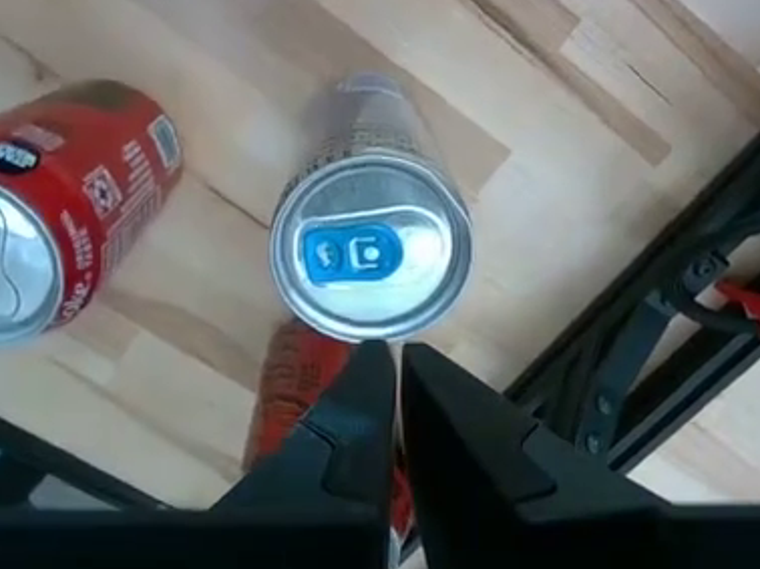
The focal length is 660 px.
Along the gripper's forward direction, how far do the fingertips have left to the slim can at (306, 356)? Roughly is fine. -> The axial distance from the jaws to the slim can at (306, 356) is 0.15 m.
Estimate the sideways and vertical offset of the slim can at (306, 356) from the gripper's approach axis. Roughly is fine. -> The in-plane displacement from the gripper axis to the slim can at (306, 356) amounts to 0.03 m to the left and 0.08 m down.
